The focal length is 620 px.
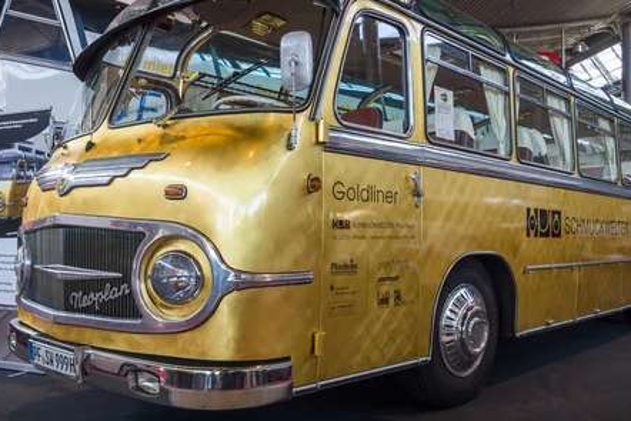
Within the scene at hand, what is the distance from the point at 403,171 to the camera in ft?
12.8

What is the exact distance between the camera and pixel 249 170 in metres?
3.06

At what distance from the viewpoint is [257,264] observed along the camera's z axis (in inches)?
118

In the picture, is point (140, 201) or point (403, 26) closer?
point (140, 201)

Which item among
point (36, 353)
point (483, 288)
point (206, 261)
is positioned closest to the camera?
point (206, 261)

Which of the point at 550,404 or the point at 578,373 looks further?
the point at 578,373

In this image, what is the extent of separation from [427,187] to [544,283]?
201 cm

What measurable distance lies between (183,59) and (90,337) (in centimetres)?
190

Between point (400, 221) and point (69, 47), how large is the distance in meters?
5.11

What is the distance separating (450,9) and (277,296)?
9.33 feet

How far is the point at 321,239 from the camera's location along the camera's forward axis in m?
3.32

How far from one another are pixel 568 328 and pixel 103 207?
696 centimetres

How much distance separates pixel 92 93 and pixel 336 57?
1.99 m

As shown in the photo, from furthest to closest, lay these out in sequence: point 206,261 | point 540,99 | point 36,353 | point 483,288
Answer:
point 540,99
point 483,288
point 36,353
point 206,261

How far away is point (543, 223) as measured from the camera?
549cm

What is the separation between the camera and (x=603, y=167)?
22.2 ft

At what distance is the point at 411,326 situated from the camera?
395 centimetres

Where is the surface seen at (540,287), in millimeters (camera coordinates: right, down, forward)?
(1936, 663, 5413)

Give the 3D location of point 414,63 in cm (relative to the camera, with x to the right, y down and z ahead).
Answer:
(65, -96, 407)

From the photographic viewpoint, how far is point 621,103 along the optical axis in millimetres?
7860

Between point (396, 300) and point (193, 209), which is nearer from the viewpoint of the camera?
point (193, 209)

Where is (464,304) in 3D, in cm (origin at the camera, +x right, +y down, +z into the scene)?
(107, 67, 450)

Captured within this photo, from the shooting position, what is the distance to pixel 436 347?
429cm
